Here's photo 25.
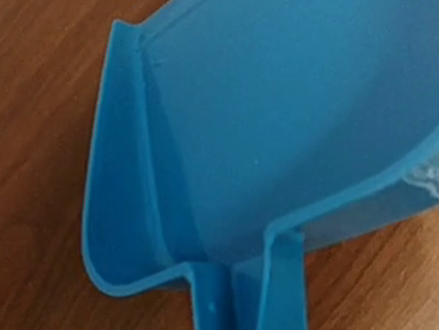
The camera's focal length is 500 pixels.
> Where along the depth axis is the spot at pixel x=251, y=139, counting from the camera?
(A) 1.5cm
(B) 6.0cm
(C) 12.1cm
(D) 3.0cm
(C)
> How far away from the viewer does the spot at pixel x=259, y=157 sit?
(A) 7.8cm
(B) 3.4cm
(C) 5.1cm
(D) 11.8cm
(D)
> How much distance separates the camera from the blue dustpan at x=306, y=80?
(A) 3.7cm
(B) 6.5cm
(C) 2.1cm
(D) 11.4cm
(D)
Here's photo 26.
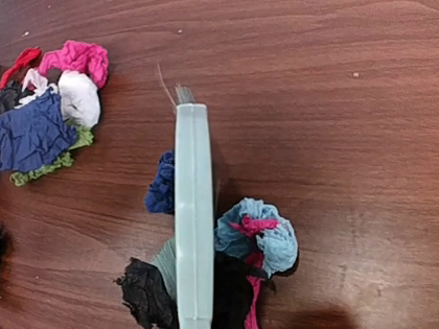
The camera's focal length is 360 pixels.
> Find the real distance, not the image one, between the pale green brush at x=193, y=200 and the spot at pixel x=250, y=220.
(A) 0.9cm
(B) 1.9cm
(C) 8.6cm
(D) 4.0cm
(C)
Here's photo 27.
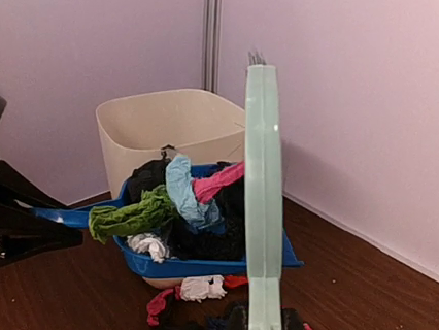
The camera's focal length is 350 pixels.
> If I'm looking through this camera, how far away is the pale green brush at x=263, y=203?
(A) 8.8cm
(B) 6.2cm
(A)
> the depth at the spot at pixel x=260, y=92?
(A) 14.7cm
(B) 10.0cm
(B)
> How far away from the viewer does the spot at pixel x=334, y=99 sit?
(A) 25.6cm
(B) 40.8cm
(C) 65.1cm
(C)
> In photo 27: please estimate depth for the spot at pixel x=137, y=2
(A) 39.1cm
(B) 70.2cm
(B)
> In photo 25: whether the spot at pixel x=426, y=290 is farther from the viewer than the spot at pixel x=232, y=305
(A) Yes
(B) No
(A)
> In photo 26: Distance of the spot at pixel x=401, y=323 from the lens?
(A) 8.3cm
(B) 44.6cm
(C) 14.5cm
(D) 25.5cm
(C)
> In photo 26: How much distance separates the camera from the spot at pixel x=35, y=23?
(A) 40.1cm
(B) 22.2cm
(A)
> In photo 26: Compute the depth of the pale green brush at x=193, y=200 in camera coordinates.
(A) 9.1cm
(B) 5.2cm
(A)
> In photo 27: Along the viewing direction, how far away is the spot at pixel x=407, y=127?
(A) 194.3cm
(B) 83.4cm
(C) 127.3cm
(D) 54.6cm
(D)
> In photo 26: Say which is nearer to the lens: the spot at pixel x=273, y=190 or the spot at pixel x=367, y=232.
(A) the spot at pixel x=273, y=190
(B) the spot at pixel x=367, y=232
(B)
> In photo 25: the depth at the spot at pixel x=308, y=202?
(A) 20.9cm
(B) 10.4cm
(B)
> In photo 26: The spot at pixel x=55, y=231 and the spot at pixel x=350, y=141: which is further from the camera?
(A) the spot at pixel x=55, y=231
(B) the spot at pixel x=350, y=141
(A)
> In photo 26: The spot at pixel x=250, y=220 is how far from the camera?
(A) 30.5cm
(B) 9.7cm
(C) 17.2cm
(C)
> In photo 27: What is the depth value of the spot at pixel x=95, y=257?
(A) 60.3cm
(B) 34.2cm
(A)
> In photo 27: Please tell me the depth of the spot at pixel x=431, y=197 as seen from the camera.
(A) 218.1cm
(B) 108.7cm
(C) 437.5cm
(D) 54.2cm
(D)
